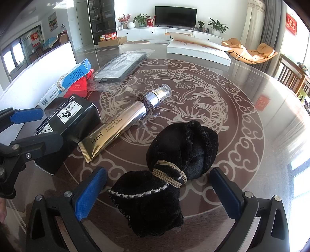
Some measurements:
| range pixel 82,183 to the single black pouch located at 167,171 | 7 centimetres |
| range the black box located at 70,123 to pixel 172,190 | 12 centimetres |
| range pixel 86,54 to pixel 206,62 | 48 centimetres |
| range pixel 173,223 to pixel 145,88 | 19 centimetres |
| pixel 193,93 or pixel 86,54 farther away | pixel 86,54 |
